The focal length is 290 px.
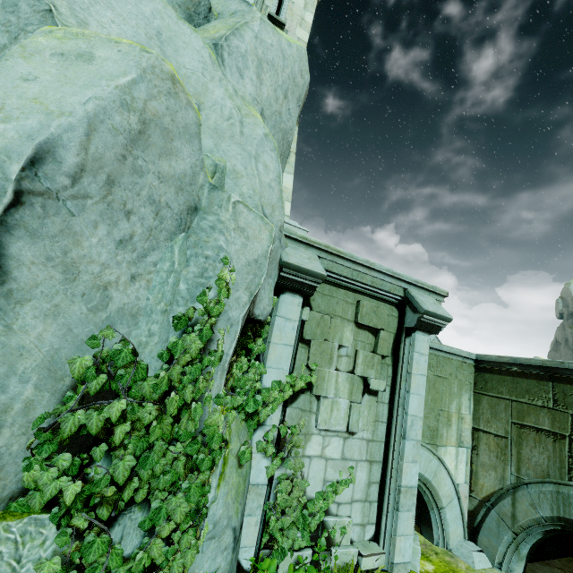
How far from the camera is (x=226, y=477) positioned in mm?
3646

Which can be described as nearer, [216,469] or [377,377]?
[216,469]

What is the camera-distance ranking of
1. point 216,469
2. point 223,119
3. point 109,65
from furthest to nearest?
point 223,119
point 216,469
point 109,65

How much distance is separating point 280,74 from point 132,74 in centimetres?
430

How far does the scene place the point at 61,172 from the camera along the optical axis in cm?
213

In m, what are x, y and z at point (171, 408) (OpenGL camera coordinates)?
(-1.04, -1.11, -2.60)

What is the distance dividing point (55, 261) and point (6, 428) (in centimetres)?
120

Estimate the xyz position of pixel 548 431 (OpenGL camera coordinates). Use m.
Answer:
(5.97, -3.31, -6.53)

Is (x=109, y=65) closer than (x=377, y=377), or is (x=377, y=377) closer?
(x=109, y=65)

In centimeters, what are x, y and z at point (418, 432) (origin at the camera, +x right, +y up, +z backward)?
(290, -322, -629)

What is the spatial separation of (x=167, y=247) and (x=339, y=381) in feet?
14.6

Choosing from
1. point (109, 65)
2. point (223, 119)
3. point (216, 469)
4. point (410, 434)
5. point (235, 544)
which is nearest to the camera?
point (109, 65)

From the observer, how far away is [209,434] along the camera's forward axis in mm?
2646

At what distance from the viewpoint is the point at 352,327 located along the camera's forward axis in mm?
6371

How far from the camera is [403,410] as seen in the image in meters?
6.33

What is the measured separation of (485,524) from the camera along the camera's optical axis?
697 cm

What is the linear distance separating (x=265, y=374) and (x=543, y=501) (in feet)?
22.2

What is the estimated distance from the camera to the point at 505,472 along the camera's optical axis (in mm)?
7031

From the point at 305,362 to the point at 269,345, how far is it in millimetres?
1089

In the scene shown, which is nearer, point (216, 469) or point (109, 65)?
point (109, 65)

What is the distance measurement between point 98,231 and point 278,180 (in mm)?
3358

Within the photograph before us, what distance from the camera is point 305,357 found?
583 cm

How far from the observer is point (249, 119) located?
4758 millimetres
